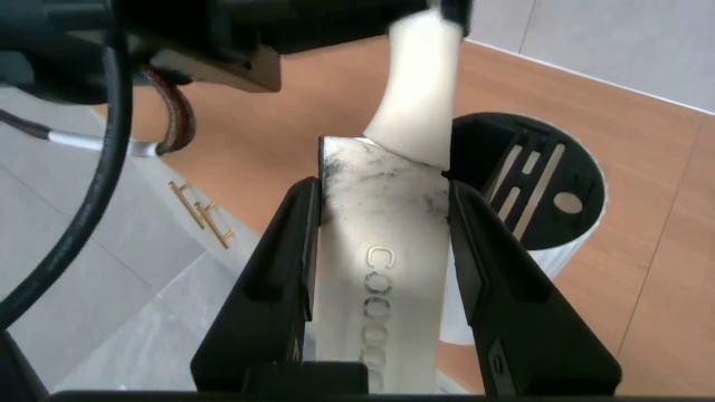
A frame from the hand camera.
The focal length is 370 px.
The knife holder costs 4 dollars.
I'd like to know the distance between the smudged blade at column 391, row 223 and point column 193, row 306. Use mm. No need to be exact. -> 1403 mm
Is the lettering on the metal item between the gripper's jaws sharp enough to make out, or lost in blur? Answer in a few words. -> Sharp enough to make out
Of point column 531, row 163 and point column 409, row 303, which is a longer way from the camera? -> point column 531, row 163
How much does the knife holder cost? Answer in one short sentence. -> The knife holder costs 4 dollars.
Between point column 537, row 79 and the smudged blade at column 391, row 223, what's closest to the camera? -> the smudged blade at column 391, row 223
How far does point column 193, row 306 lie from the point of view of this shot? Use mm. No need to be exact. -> 1340 mm
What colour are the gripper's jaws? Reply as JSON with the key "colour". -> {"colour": "black"}
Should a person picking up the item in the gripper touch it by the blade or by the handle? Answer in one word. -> Handle
